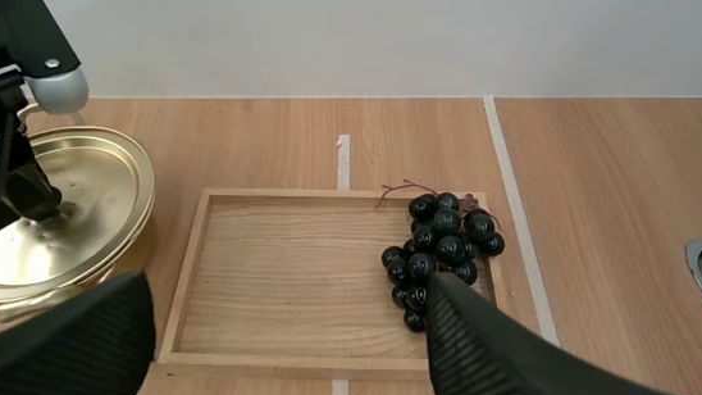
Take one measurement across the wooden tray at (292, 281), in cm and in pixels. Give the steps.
Real size ≈ 17.3 cm
Edge pixels: (176, 285), (389, 287)
Apparent size = √((389 - 176)² + (287 - 285)²) = 213 px
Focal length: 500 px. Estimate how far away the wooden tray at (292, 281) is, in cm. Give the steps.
Distance = focal length × real size / apparent size = 500 × 17.3 / 213 = 40.6 cm
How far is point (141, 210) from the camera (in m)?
0.39
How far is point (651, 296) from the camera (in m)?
0.41
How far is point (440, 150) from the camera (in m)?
0.52
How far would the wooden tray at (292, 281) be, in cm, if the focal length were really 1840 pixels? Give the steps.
Distance = focal length × real size / apparent size = 1840 × 17.3 / 213 = 149.4 cm
